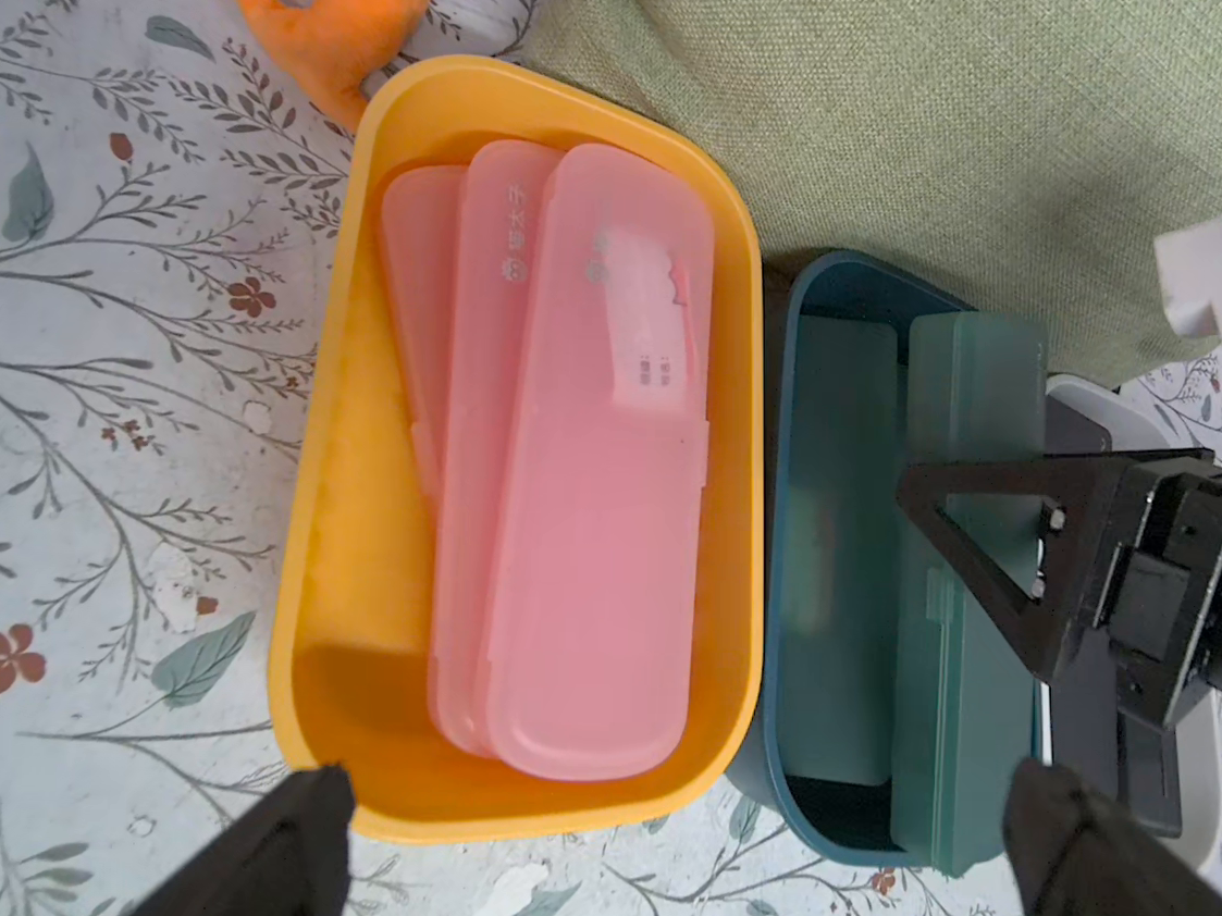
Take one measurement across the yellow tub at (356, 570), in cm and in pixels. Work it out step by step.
Physical span ≈ 24.2 cm
Edges: (488, 838), (599, 100)
Span in pixels = √((599 − 488)² + (838 − 100)²) = 746 px
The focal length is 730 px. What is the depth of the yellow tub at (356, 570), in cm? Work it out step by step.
Depth = focal length × physical span / span in pixels = 730 × 24.2 / 746 = 23.7 cm
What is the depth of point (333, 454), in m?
0.264
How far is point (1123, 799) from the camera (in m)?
0.368
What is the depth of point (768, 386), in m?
0.309
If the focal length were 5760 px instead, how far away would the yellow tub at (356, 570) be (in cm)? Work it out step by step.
Depth = focal length × physical span / span in pixels = 5760 × 24.2 / 746 = 186.9 cm
